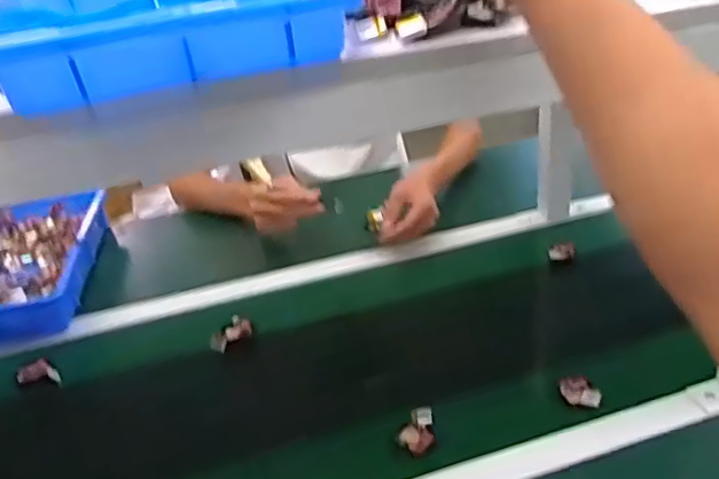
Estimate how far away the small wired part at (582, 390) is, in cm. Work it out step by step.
Endpoints: (558, 392), (601, 392)
Actual size ≈ 4.7 cm
Size in pixels = 601 − 558 = 43 px
Focal length ≈ 650 px
Distance = focal length × actual size ÷ size in pixels = 650 × 4.7 ÷ 43 = 71.0 cm
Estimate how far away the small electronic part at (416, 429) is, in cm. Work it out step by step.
Endpoints: (418, 407), (418, 457)
Actual size ≈ 5.3 cm
Size in pixels = 457 − 407 = 50 px
Distance = focal length × actual size ÷ size in pixels = 650 × 5.3 ÷ 50 = 68.9 cm
